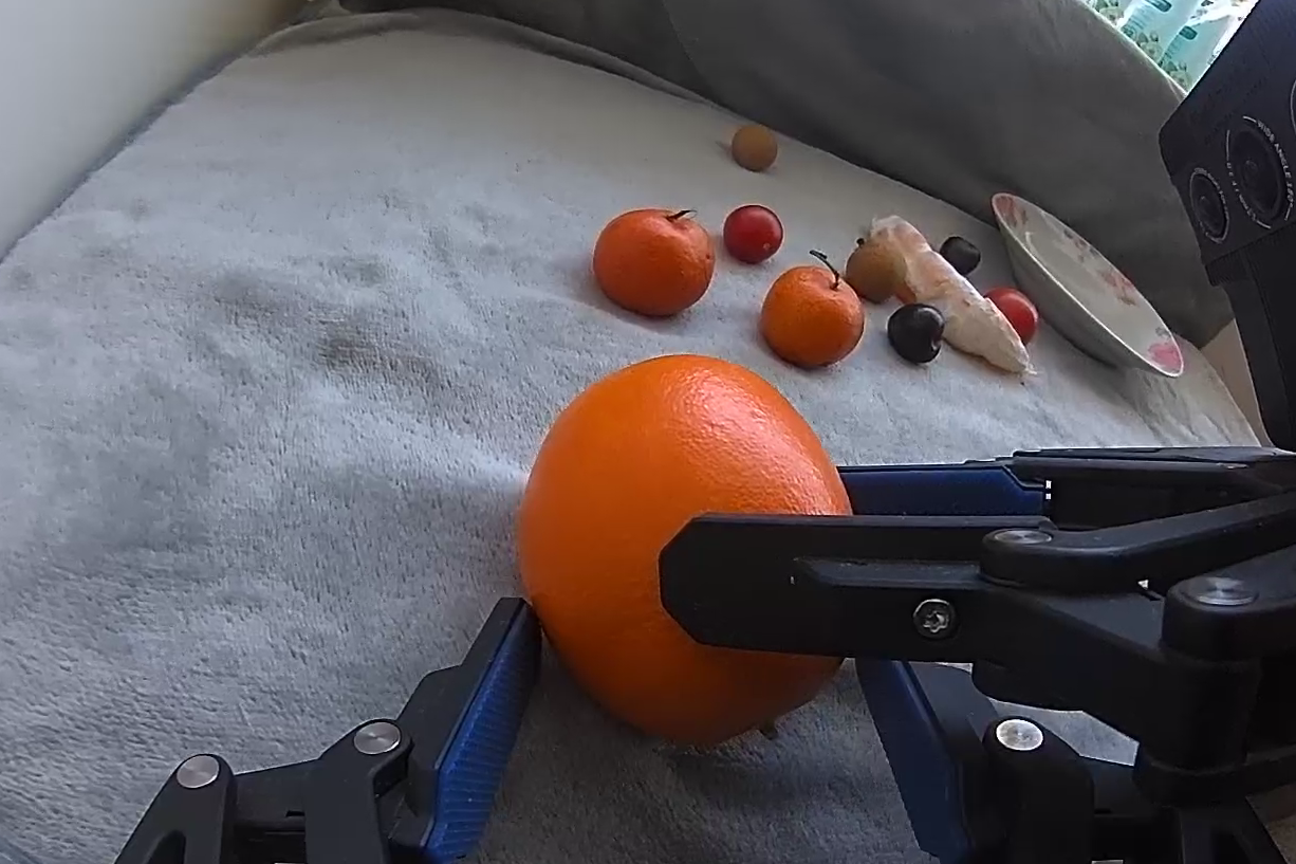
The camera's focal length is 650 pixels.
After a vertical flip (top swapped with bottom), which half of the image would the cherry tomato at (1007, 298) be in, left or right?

Right

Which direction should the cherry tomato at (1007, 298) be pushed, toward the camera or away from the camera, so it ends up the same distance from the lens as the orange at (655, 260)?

Toward the camera

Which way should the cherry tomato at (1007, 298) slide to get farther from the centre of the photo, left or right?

Right

